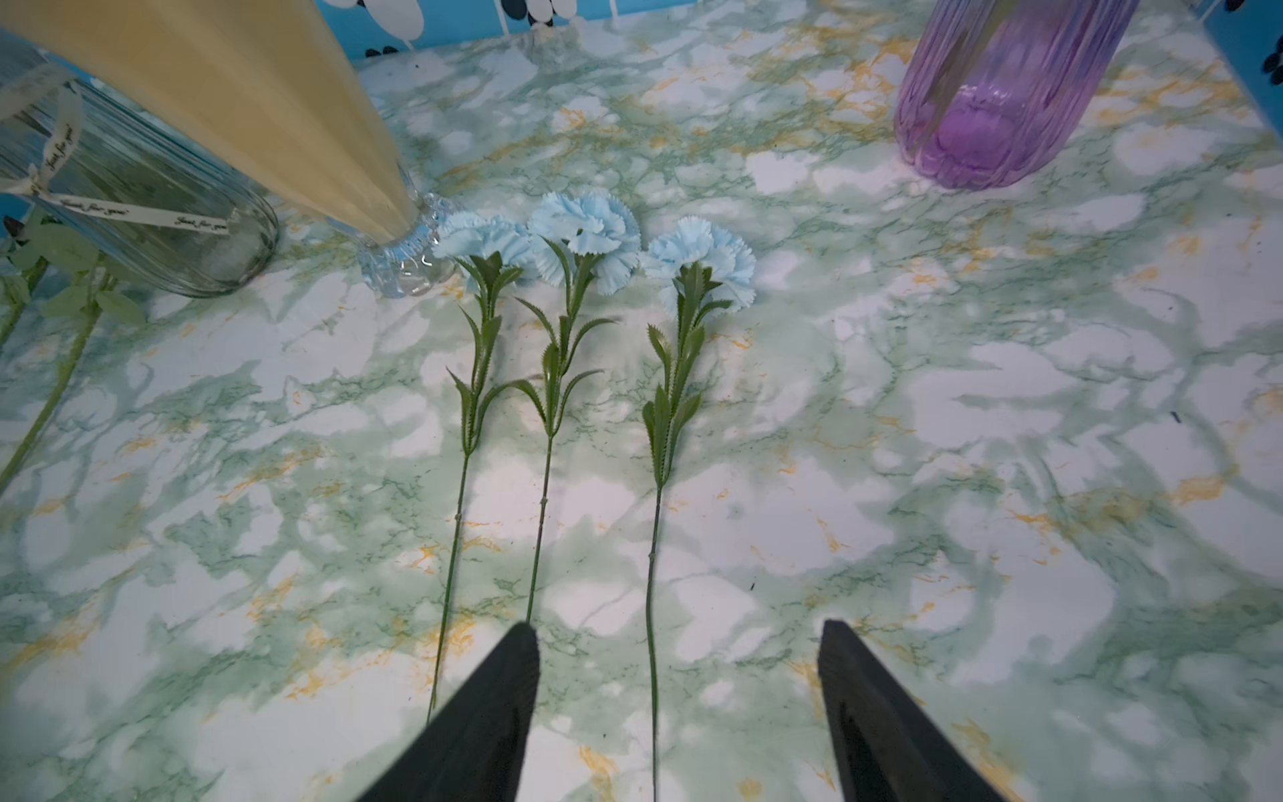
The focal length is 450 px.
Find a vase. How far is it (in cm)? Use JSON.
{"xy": [1031, 76], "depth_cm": 25.3}
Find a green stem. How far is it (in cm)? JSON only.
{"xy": [465, 455], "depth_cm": 27.9}
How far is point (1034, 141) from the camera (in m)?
0.272
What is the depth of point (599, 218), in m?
0.275
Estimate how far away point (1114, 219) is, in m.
0.285
